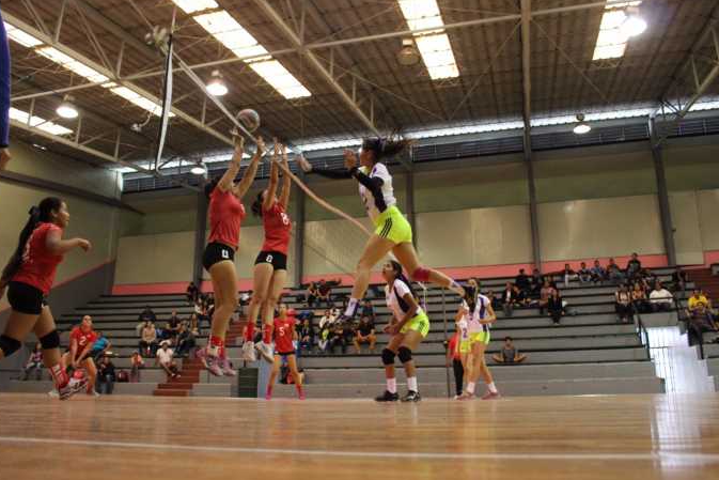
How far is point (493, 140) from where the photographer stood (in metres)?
21.3

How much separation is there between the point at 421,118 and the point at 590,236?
7300 millimetres

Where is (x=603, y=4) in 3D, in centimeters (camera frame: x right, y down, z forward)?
(458, -442, 1074)

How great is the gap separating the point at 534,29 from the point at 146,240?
1815 cm

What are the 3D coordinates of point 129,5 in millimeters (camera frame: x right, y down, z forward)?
(-5258, -5356, 13013)

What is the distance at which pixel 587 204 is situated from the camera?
2049cm

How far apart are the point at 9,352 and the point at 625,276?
16.4 metres

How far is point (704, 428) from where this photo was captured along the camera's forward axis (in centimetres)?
202

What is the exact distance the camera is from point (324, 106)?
18418mm

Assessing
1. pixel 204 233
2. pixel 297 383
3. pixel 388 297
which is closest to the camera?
pixel 388 297

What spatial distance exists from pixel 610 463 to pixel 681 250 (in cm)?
2085

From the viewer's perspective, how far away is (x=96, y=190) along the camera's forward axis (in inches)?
938

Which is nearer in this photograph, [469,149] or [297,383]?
[297,383]

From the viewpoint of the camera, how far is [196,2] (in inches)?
498

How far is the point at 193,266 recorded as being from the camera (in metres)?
24.0

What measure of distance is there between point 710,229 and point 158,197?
2155cm

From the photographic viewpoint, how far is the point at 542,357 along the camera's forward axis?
524 inches

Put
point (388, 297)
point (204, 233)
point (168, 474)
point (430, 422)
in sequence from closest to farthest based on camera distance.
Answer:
1. point (168, 474)
2. point (430, 422)
3. point (388, 297)
4. point (204, 233)

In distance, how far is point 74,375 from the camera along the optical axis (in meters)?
11.0

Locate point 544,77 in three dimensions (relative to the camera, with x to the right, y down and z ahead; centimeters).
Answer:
(549, -482, 1696)

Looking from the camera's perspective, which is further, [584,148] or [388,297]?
[584,148]

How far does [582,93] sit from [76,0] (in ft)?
47.6

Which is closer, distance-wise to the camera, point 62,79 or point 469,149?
point 62,79
